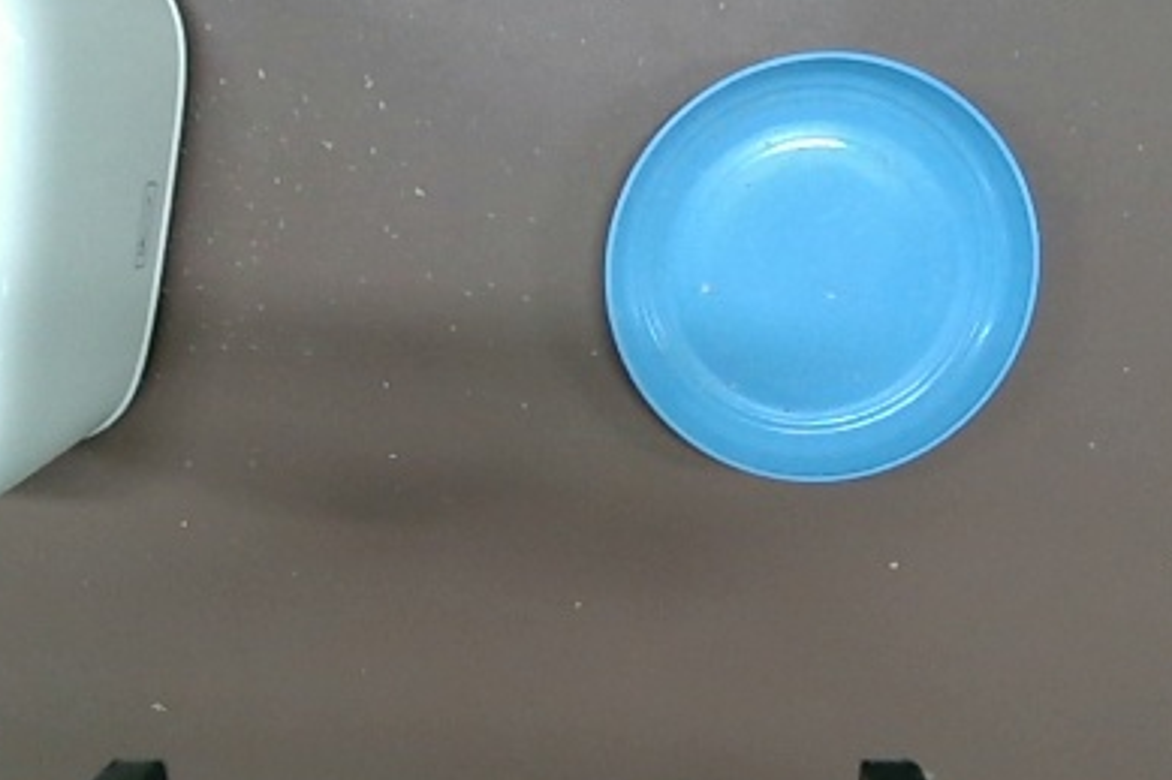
To pick up the blue plate, how wide is it across, in cm?
19.8
